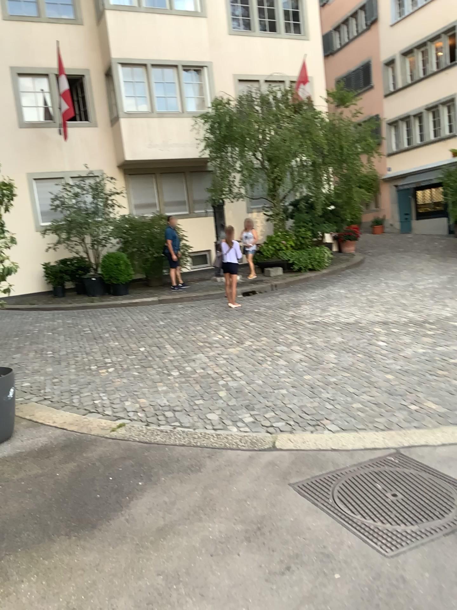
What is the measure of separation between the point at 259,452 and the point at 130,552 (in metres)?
1.31

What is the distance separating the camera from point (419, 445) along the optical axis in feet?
11.4

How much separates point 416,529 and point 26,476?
95.0 inches

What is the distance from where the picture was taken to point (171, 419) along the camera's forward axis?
428 centimetres

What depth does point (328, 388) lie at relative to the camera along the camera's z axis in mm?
4758

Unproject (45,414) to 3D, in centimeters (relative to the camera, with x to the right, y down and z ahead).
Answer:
(-165, 100, 453)

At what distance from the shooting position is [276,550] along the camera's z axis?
2.33m

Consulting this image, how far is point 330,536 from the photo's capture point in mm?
2432

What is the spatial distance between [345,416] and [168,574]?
2.22 m

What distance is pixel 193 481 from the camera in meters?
3.12

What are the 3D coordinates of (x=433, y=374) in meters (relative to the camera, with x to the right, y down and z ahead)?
(1.95, 0.68, 4.84)

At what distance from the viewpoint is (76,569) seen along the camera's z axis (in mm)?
2311

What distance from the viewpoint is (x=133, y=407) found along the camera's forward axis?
15.1 ft

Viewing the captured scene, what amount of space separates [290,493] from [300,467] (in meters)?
0.37

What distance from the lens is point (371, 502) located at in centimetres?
272

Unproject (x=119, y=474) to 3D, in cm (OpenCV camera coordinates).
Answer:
(-72, 111, 330)
